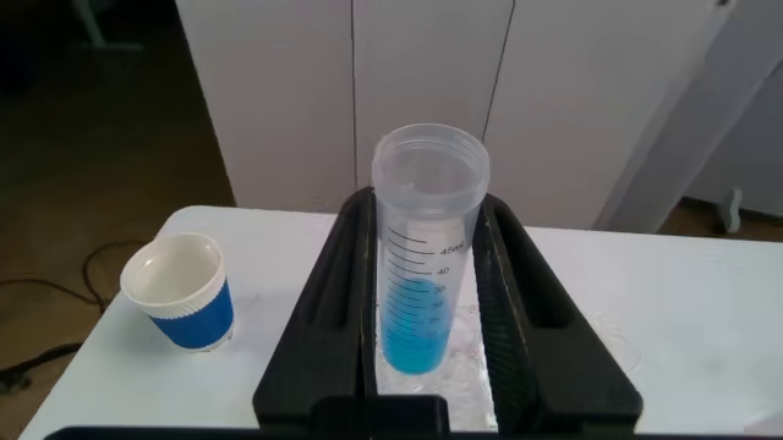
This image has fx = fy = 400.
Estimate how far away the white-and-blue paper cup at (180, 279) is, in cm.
35.7
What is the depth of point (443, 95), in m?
1.130
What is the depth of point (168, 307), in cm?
29.6
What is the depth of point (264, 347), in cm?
36.6
